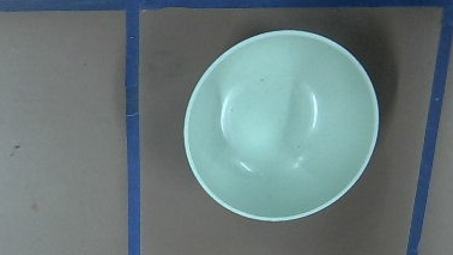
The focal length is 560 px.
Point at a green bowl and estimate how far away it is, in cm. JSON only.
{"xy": [281, 127], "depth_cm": 43.7}
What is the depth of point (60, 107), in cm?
43.7
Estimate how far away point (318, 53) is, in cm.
38.8
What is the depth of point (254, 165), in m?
0.440
